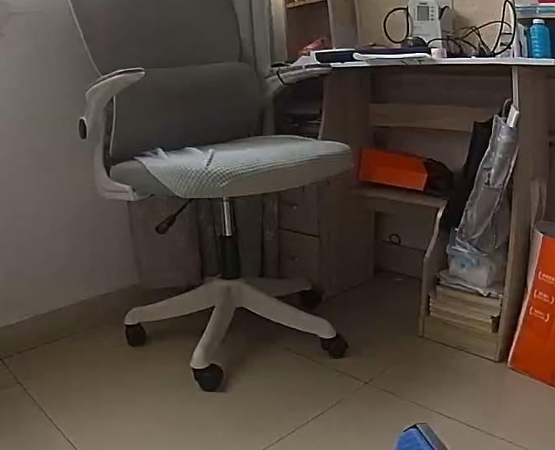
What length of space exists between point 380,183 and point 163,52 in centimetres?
72.6

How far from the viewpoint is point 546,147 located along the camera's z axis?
115.6cm

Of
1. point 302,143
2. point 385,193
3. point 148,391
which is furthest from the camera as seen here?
point 385,193

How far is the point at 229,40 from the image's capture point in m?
1.397

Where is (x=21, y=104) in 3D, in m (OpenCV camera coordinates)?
(-0.640, -0.328, 1.179)

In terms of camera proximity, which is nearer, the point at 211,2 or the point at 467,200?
the point at 467,200

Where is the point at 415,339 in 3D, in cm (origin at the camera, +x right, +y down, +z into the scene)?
(36.2, 28.4, 127.3)

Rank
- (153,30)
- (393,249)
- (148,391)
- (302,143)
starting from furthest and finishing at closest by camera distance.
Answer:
(393,249) → (153,30) → (302,143) → (148,391)

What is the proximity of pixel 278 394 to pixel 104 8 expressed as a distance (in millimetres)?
1028

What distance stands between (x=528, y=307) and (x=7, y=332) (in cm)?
130.0

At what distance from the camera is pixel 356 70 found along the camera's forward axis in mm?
1520

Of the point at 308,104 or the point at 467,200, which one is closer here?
the point at 467,200

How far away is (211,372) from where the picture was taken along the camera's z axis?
3.486ft

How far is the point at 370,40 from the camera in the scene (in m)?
1.662

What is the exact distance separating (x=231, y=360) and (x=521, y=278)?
2.363ft

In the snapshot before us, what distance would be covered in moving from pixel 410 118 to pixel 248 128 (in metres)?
0.492

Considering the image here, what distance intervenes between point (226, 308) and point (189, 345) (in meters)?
0.149

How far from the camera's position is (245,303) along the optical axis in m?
1.265

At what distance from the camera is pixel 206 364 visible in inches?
41.83

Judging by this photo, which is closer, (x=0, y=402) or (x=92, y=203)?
(x=0, y=402)

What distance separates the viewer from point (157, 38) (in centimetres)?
125.8

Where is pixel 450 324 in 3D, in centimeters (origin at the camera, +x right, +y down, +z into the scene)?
(44.0, 23.6, 122.5)

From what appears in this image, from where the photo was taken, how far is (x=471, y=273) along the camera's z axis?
3.872ft
